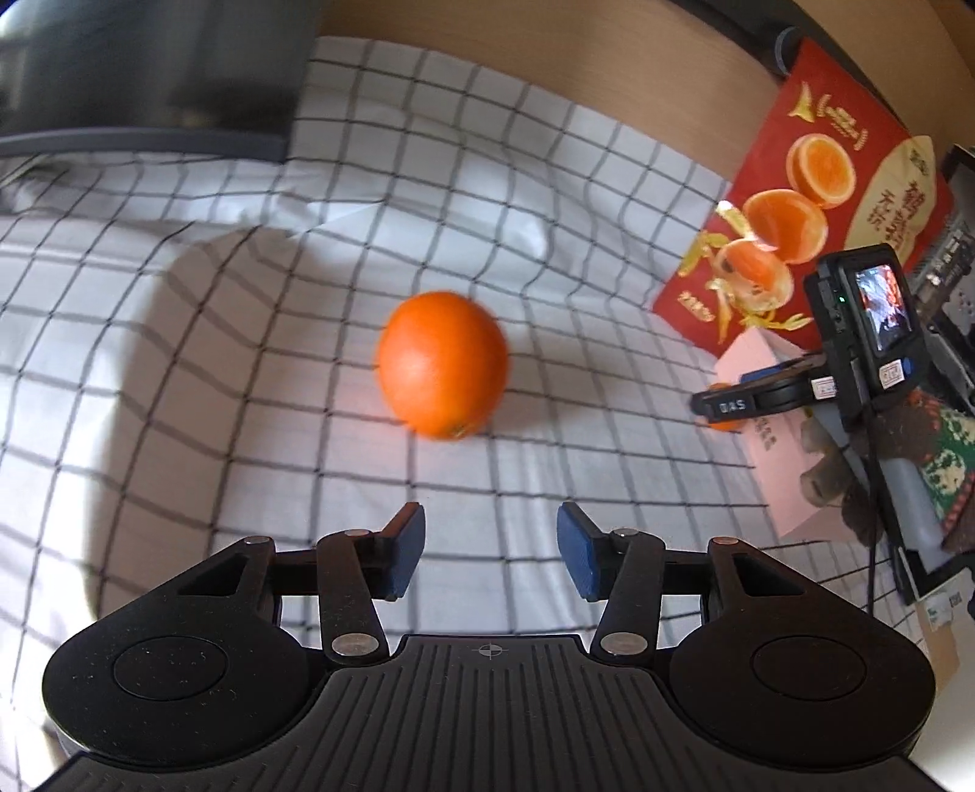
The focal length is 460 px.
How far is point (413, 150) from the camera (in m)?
0.32
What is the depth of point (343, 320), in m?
0.29
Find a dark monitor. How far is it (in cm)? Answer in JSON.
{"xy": [164, 83], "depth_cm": 17.3}
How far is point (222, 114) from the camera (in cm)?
19.9
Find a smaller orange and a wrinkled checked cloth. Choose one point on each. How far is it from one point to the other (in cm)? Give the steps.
Smaller orange: pixel (442, 356), depth ≈ 21.3 cm
Wrinkled checked cloth: pixel (194, 314), depth ≈ 21.2 cm
Offset in the image plane ≈ 14.4 cm
Depth offset = 21.3 - 21.2 = 0.1 cm
Total distance = sqrt(offset in the image plane^2 + depth offset^2) = sqrt(14.4^2 + 0.1^2) = 14.4 cm
